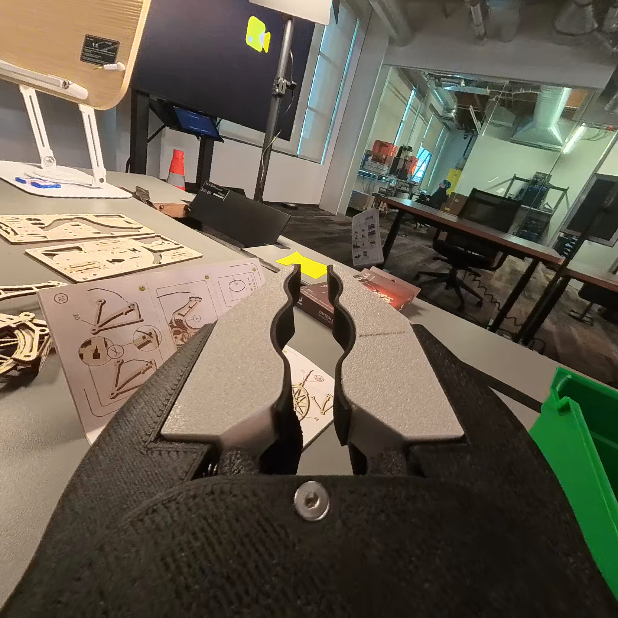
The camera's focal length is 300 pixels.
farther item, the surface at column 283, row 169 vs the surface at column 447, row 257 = the surface at column 283, row 169
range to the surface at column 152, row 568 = 5 cm
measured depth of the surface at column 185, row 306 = 23 cm
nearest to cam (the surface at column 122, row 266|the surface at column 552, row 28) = the surface at column 122, row 266
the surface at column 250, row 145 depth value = 358 cm
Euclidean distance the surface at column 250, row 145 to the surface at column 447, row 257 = 268 cm
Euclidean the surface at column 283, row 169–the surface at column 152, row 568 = 487 cm
